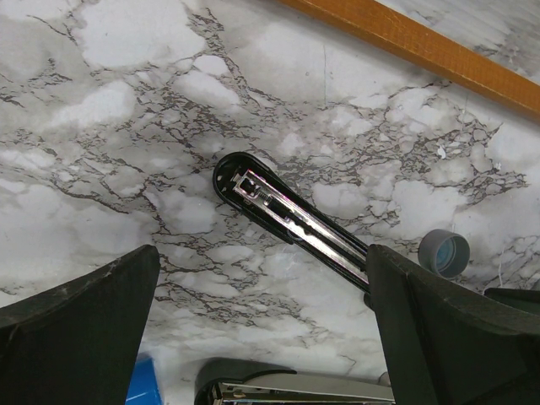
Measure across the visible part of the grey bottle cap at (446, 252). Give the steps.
Actual size ≈ 3.5 cm
Edge pixels: (421, 242), (467, 262)
Size in pixels = √((467 - 421)² + (262 - 242)²) = 50 px
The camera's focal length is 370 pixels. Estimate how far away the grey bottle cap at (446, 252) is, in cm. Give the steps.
Distance from the camera = focal length · actual size / size in pixels = 370 · 3.5 / 50 = 25.9 cm
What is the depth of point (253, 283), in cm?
22.2
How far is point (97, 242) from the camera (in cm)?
19.0
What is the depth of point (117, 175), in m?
0.188
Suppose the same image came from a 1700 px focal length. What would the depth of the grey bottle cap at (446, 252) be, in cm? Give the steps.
Distance from the camera = focal length · actual size / size in pixels = 1700 · 3.5 / 50 = 119.0 cm
